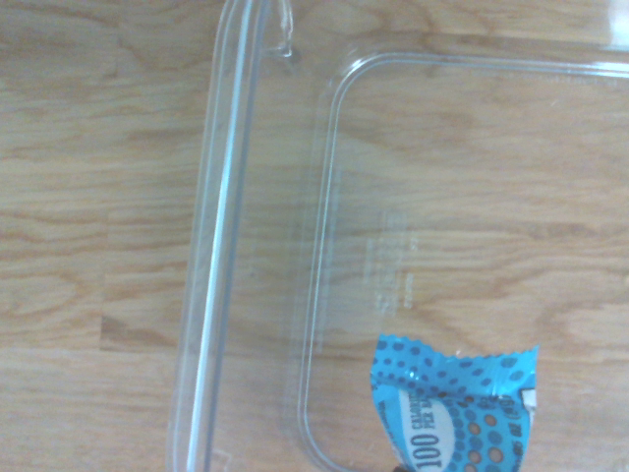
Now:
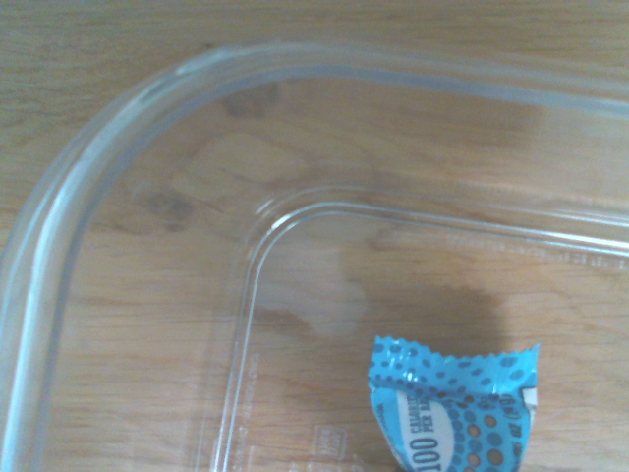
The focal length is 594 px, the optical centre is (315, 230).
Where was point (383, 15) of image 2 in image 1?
out of view
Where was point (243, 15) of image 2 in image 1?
out of view
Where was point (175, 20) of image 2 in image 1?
out of view
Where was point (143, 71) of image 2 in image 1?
out of view
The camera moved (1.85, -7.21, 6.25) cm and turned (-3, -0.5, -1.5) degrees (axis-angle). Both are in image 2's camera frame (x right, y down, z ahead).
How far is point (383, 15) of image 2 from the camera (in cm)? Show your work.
Same point in image 1: out of view, so can't triangulate
Depth by eye: about 16.5 cm
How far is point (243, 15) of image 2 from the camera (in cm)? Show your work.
Same point in image 1: out of view, so can't triangulate
Depth by eye: about 16.7 cm
